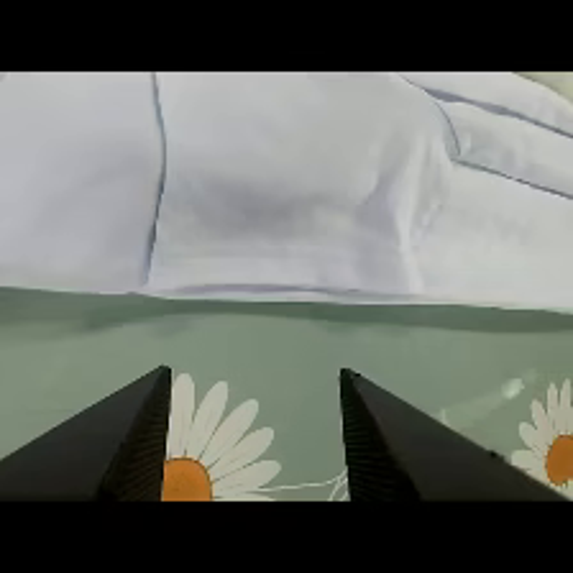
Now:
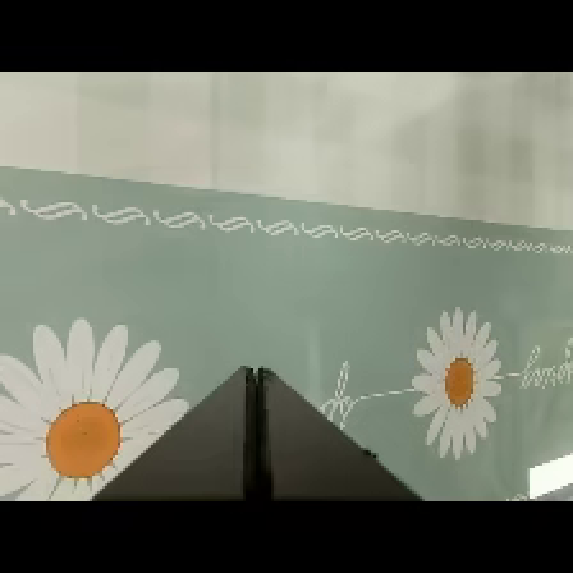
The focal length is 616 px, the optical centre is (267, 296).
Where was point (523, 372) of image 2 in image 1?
out of view
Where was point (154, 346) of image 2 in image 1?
[252, 404]
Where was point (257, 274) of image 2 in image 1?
[362, 336]
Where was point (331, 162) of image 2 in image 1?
[448, 222]
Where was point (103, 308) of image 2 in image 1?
[207, 363]
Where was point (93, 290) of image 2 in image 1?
[199, 345]
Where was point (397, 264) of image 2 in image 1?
[507, 331]
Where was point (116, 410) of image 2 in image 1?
[210, 467]
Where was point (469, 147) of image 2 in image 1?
out of view
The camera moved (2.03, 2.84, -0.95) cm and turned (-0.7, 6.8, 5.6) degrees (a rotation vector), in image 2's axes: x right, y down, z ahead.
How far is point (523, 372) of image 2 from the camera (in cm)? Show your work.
Match in image 1: out of view, so can't triangulate
Estimated depth ≈ 54.5 cm
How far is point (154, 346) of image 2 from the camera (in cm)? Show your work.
Match in image 1: (252, 404)
Lens distortion: small
Corrected for the turn = (252, 404) rotated by (0.7, -6.8, -5.6) degrees = (189, 402)
Shift in y = 402 - 346 = 56 px
Pixels from centre = 402 - 296 = 106 px
Depth = (focal length * move down - pixels from centre * move ahead) / shift = (616 * 2.84 - 106 * (-0.95)) / 56 = (1749.44 - (-100.7)) / 56 = 1850.14 / 56 = 33.0 cm
